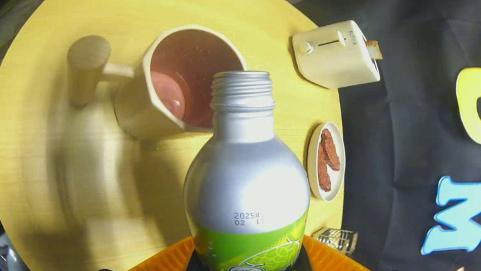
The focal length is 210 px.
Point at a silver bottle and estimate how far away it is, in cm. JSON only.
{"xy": [245, 185], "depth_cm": 8.2}
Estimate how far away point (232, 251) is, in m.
0.087
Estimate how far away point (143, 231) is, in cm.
21.9
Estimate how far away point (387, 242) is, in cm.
56.6
